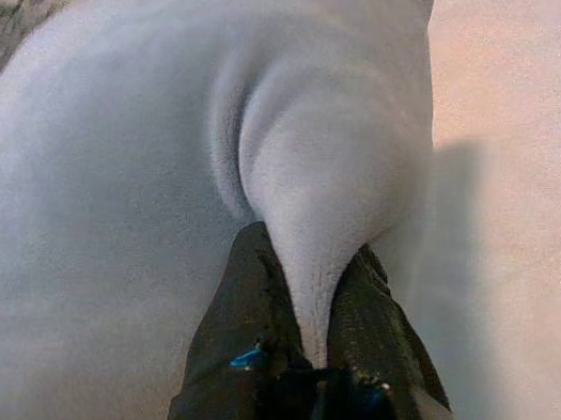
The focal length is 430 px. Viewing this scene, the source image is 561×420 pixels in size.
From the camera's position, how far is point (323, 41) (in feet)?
0.357

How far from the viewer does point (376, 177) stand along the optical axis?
0.082 meters

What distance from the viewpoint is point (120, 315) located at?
0.095 meters

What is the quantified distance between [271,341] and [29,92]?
11.0cm

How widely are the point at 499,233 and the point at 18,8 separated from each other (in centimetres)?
53.6

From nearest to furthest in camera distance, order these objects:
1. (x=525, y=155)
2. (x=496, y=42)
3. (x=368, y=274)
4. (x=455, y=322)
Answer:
(x=368, y=274)
(x=455, y=322)
(x=525, y=155)
(x=496, y=42)

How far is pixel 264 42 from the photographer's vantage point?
0.355 ft

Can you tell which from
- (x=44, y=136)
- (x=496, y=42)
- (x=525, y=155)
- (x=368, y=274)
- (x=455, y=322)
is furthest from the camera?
(x=496, y=42)

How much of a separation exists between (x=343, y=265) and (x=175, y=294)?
0.043m

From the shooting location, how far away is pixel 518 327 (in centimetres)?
25.0

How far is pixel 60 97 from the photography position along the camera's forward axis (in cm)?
11.7

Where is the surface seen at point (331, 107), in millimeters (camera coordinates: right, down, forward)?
(11, -22, 92)

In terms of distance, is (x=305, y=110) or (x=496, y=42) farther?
(x=496, y=42)

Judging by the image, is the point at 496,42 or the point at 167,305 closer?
the point at 167,305

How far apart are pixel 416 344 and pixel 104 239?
0.075m

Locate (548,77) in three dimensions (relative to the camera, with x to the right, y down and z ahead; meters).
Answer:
(0.234, -0.116, 0.390)

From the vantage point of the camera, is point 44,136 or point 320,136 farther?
point 44,136

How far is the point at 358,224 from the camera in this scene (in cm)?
7.5

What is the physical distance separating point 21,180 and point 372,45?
0.331 ft

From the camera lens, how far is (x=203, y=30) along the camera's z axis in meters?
0.115

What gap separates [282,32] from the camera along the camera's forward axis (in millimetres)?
110

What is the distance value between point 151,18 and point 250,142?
0.060 metres

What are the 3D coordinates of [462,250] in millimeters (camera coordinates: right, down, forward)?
(123, 27, 300)
